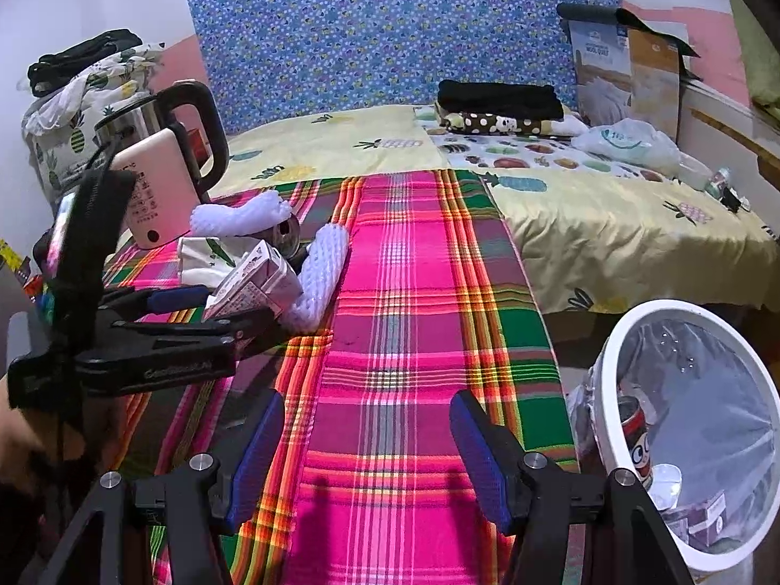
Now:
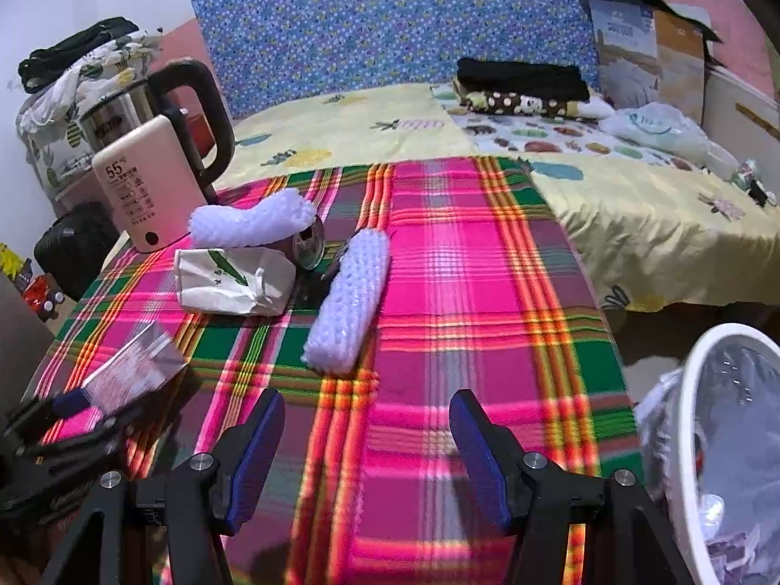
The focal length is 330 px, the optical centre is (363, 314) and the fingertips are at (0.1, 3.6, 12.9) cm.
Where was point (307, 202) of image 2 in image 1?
[285, 203]
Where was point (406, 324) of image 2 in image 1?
[359, 297]
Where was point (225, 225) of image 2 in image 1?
[220, 218]
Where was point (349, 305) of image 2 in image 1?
[316, 280]
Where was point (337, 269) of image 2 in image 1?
[306, 253]
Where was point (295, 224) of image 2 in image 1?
[274, 217]
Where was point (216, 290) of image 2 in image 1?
[210, 271]
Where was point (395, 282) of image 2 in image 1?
[353, 266]
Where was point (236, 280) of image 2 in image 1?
[226, 263]
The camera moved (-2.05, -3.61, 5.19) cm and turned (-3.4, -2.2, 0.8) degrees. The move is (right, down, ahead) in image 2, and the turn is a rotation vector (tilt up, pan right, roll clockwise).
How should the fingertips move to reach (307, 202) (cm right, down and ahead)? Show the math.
In image 1: (285, 203)
Lens distortion: too large to triangulate
Estimated depth ≈ 20.0 cm
Right of the camera ≈ -3.6 cm
Down from the camera ≈ -7.1 cm
Offset = (right, down, depth) − fingertips = (-3.6, -7.1, 20.0) − (0.1, 3.6, 12.9) = (-3.7, -10.7, 7.1) cm
Between the fingers? no
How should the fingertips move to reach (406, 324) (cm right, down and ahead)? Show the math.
In image 1: (359, 297)
Lens distortion: small
With the camera's turn undone = (359, 297) rotated by (3.4, 2.2, -0.8) degrees = (371, 277)
Parallax in y = 277 − 324 = -47 px
Pixels from centre = 277 − 314 = -37 px
Depth = (focal length × move down − pixels from centre × move ahead) ÷ parallax = (330 × (-3.61) − (-37) × 5.19) ÷ (-47) = (-1191.3 − (-192.03)) ÷ (-47) = -999.27 ÷ (-47) = 21.3 cm
Right of the camera = (x − centre x) × depth ÷ focal length = (406 − 363) × 21.3 ÷ 330 = 2.8 cm
Down from the camera = (y − centre y) × depth ÷ focal length = (324 − 314) × 21.3 ÷ 330 = 0.6 cm
Offset = (right, down, depth) − fingertips = (2.8, 0.6, 21.3) − (0.1, 3.6, 12.9) = (2.7, -3.0, 8.4) cm
Between the fingers? no
